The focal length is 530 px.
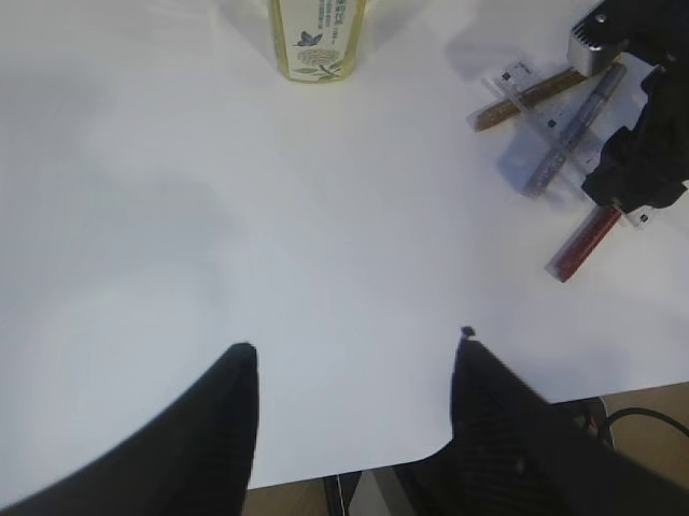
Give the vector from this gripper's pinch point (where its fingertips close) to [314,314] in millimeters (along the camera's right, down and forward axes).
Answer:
(-25, 23, 272)

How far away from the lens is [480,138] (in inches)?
16.42

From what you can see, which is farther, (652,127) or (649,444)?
(649,444)

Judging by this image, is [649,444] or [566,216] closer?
[566,216]

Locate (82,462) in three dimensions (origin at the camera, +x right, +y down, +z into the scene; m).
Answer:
(-0.181, 0.153, 0.368)

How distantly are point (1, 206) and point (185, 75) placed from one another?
162 mm

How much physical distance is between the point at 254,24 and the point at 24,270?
0.814 ft

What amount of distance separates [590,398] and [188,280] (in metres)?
0.319

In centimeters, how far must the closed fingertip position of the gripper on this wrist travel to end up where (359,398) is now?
28.2

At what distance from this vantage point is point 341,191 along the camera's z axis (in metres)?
0.404

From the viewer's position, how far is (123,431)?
0.373 meters

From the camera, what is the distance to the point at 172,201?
0.393m

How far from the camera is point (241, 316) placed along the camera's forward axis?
15.27 inches

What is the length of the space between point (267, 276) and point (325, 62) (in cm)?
15.9

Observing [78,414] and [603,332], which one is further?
[603,332]

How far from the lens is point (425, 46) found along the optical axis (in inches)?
16.57

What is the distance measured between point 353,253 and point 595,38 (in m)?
0.211

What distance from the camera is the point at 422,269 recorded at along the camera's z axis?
0.403 metres

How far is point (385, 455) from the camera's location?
0.387 metres

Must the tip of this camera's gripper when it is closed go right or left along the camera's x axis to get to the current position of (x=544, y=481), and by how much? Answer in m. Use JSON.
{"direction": "right", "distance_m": 0.024}

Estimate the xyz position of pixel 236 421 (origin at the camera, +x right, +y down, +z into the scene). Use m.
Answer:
(-0.021, 0.034, 0.100)

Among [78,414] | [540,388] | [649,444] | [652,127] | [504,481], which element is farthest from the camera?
[649,444]

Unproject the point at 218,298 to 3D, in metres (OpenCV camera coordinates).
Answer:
(-0.093, 0.042, 0.388)

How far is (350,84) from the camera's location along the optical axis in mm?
413

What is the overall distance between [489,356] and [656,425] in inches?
22.36

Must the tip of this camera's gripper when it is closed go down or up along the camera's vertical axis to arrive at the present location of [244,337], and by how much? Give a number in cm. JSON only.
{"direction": "down", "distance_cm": 3.9}

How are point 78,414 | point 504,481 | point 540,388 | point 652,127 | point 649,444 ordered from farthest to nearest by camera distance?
point 649,444 → point 540,388 → point 78,414 → point 652,127 → point 504,481
